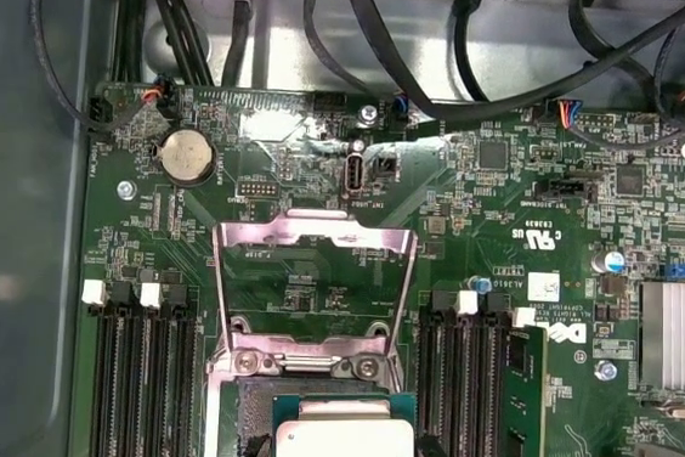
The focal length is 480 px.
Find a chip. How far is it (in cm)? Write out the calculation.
Location: (629, 175)
Edge pixels: (630, 164), (630, 195)
Apparent size = 195 − 164 = 31 px
Actual size ≈ 1.3 cm
Depth = focal length × actual size / apparent size = 480 × 1.3 / 31 = 20.1 cm
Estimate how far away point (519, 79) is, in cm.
21.2
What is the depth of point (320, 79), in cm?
21.0
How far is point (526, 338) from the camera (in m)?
0.17
